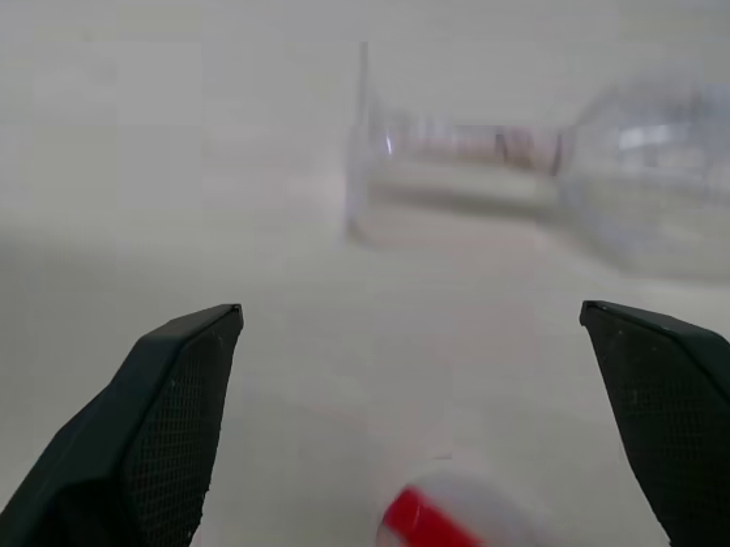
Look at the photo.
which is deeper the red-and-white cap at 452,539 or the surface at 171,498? red-and-white cap at 452,539
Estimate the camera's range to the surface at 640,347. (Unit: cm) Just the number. 8.4
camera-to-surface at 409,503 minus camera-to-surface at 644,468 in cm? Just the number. 5.9
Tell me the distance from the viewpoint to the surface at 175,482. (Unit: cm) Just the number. 6.8
